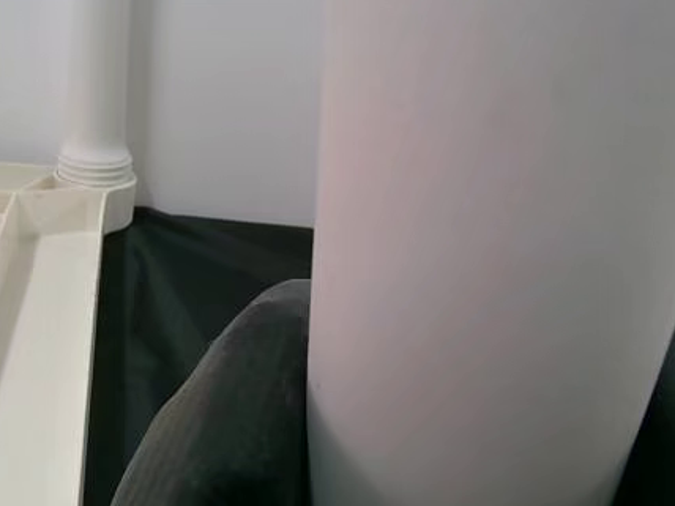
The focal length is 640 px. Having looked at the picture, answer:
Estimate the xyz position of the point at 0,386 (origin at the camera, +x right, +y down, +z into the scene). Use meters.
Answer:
(-0.175, 0.070, 0.344)

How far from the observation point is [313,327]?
0.065 meters

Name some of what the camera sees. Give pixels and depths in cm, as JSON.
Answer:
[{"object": "white table leg", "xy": [529, 191], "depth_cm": 5.0}]

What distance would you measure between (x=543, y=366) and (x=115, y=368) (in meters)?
0.344

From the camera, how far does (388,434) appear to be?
0.058 m

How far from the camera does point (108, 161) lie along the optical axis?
1.686ft

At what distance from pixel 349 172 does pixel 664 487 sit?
1.68 inches

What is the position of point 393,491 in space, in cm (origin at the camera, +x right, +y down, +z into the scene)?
(0.5, 2.3, 6.0)

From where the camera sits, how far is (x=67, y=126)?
51.0 cm

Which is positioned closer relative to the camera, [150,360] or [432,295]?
[432,295]

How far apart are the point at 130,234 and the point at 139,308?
0.126 meters

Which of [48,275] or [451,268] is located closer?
[451,268]

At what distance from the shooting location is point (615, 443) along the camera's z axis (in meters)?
0.060

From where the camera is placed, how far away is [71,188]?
51.0 centimetres

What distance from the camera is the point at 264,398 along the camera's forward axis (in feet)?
0.202

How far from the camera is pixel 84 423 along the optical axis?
31.8cm
